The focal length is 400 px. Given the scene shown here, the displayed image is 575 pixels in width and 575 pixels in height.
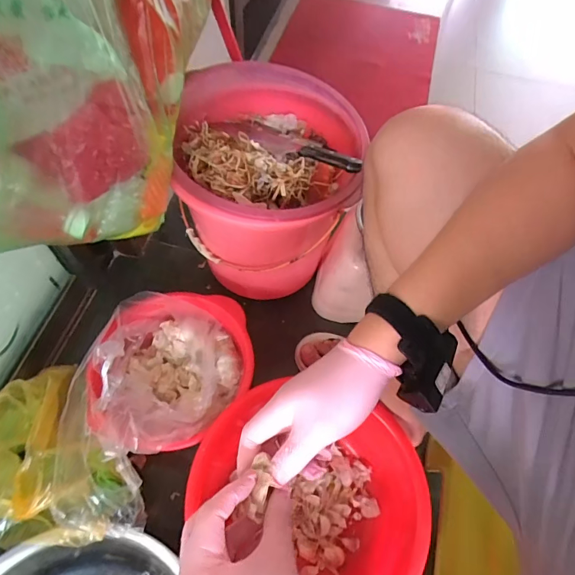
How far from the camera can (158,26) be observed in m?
0.38

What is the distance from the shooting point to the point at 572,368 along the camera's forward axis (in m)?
0.36

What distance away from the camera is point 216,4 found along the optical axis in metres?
0.71

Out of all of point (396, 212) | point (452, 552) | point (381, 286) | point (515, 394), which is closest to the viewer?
point (515, 394)

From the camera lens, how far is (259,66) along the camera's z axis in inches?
28.39

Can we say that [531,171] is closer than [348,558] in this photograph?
Yes

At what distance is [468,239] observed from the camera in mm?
323

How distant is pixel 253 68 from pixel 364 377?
631 millimetres

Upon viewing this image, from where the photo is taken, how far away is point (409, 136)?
413 millimetres

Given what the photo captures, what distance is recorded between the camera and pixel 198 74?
2.301 ft

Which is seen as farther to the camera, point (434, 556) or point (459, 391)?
point (434, 556)

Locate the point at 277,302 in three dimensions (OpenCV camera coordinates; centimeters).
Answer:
(-2.1, 3.2, 86.2)

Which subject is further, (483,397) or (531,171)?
(483,397)

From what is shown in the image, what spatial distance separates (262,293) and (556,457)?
0.59m

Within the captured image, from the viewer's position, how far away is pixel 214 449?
24.56 inches

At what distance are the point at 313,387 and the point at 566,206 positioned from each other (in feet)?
0.81

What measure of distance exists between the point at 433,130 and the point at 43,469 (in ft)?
2.02

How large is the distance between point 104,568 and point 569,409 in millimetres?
662

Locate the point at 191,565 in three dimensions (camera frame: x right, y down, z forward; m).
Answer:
(-0.061, 0.175, 0.254)

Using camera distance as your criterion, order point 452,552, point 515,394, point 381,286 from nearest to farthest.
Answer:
point 515,394 → point 381,286 → point 452,552

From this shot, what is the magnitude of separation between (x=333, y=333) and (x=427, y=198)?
0.49 m

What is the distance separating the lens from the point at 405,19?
1756mm

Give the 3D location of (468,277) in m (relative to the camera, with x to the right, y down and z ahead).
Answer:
(0.147, -0.008, 0.327)
